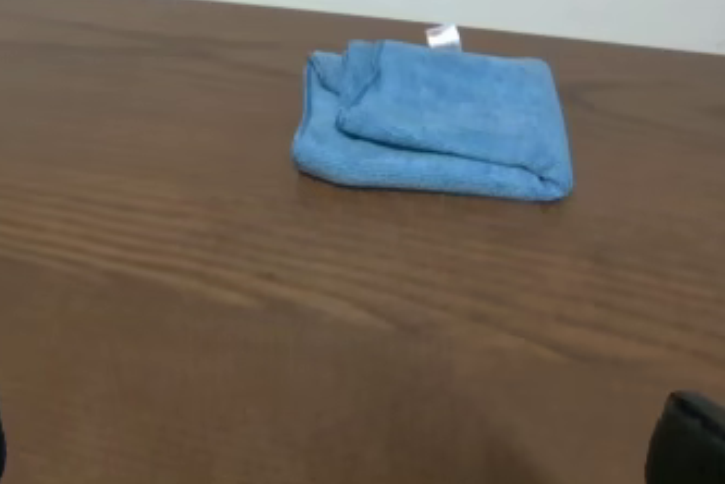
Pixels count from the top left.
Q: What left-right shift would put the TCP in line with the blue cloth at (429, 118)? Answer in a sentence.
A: For the fingers to line up with the blue cloth, the hand should shift 6.4 cm right.
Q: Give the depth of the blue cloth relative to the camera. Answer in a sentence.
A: The range from the camera to the blue cloth is 41.8 cm.
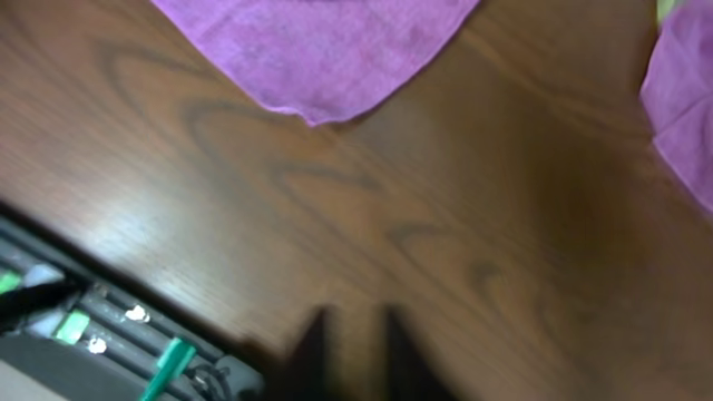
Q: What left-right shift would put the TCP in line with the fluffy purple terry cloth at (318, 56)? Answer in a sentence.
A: For the fingers to line up with the fluffy purple terry cloth at (318, 56), the hand should shift 3.8 cm left.
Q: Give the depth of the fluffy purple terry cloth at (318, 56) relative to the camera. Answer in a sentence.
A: The range from the camera to the fluffy purple terry cloth at (318, 56) is 36.5 cm.
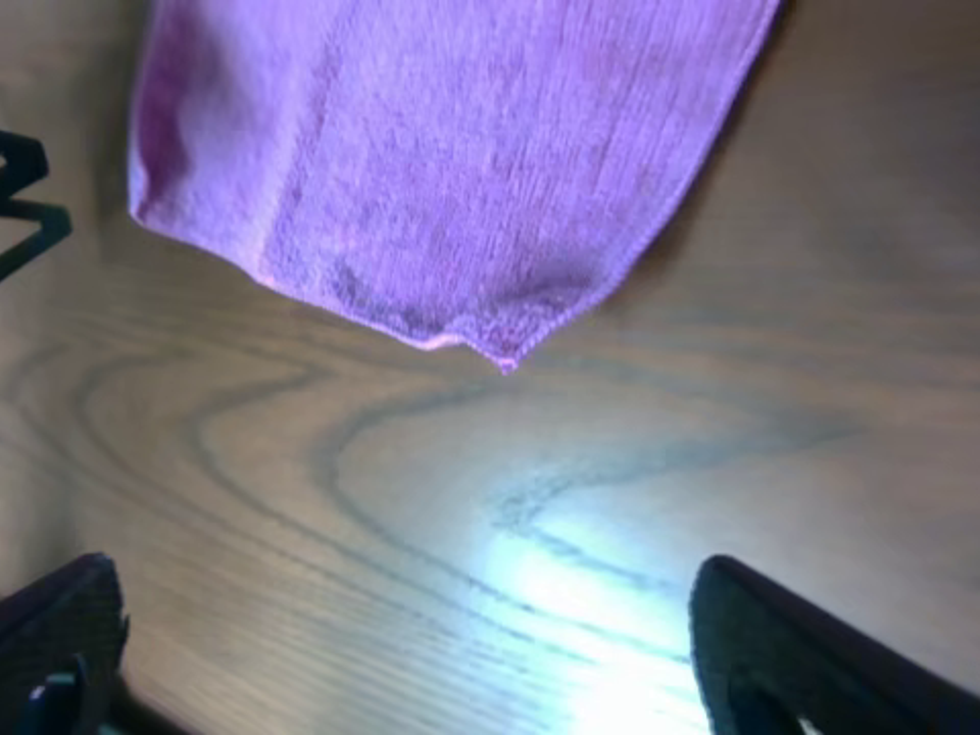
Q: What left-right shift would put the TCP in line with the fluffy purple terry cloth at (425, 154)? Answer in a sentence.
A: For the fingers to line up with the fluffy purple terry cloth, the hand should shift 0.9 cm right.
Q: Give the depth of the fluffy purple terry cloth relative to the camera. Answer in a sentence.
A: The range from the camera to the fluffy purple terry cloth is 25.6 cm.
